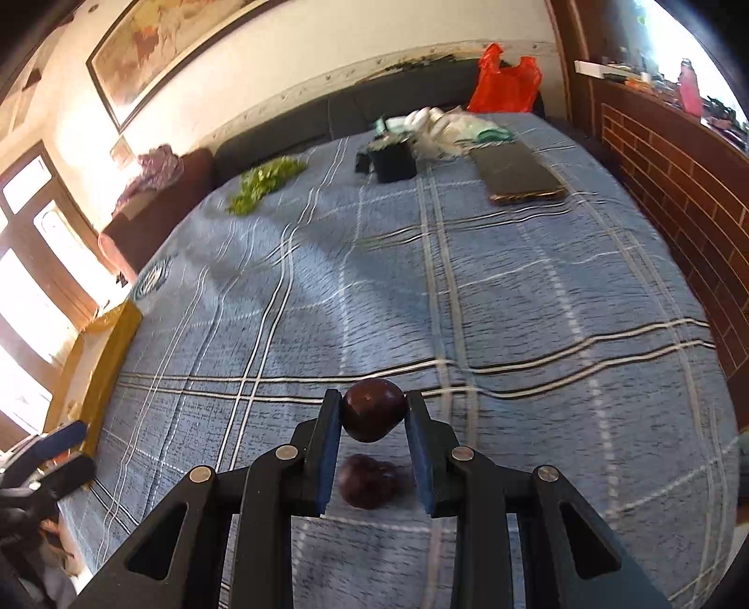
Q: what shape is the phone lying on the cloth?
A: It's a flat rectangle with rounded corners.
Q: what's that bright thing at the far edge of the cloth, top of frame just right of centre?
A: It's a red plastic bag.
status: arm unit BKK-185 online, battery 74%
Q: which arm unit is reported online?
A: BKK-185
Q: Please work out how wide the dark purple plum at (375, 415) is. Give it in millimetres.
A: About 28 millimetres.
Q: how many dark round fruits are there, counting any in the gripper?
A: Two
